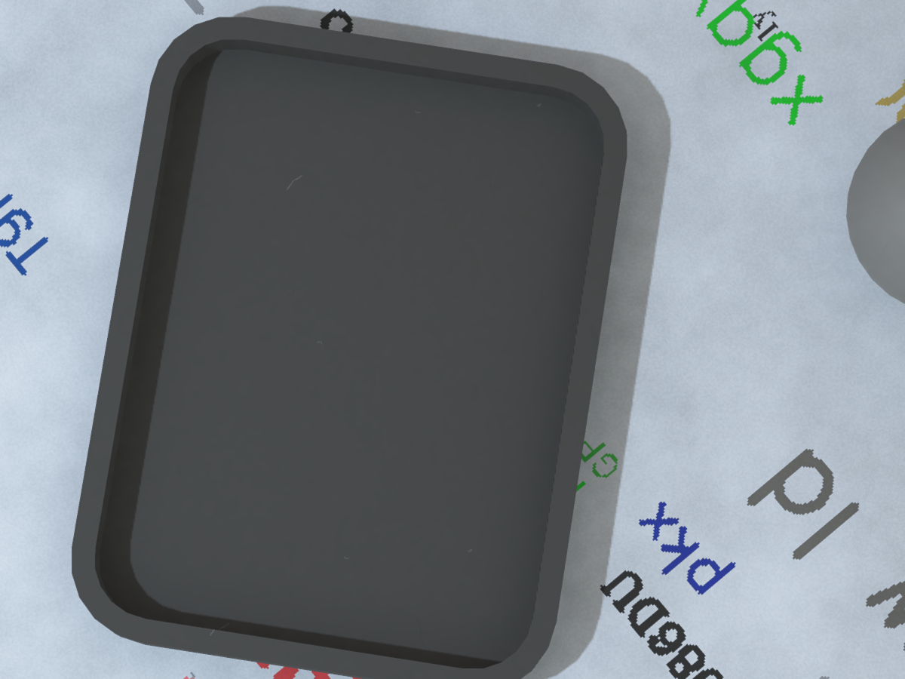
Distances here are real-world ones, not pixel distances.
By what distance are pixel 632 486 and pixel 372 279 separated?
10.9 centimetres

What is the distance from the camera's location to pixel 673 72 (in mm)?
1189

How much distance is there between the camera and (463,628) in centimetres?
116.1

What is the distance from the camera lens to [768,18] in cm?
119.1

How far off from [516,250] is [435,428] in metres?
0.065

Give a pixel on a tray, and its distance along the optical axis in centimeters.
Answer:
[350,354], 117.3 centimeters

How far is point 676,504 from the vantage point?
1.170 meters

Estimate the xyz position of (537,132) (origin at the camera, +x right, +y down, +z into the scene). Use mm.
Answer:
(28, -69, 1183)

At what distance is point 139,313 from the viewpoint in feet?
3.850

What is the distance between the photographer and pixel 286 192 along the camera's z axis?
1.180 metres

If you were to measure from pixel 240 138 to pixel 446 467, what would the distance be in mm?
129

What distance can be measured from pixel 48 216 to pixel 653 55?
0.682 ft

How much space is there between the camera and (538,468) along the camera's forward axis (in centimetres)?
116.8

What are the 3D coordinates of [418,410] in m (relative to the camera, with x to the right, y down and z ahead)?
(-0.011, 0.023, 1.171)

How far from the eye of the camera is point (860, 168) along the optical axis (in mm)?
1143
